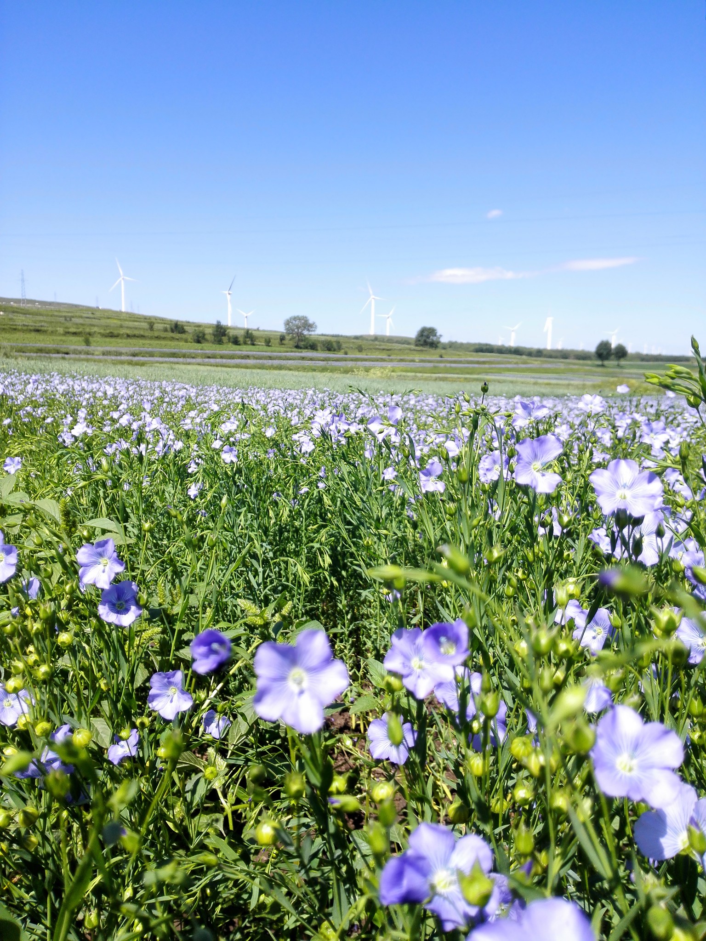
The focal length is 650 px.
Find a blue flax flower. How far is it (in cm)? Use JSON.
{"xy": [440, 875], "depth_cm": 16.0}
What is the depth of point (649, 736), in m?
0.161
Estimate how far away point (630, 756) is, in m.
0.161
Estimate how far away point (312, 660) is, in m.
0.164
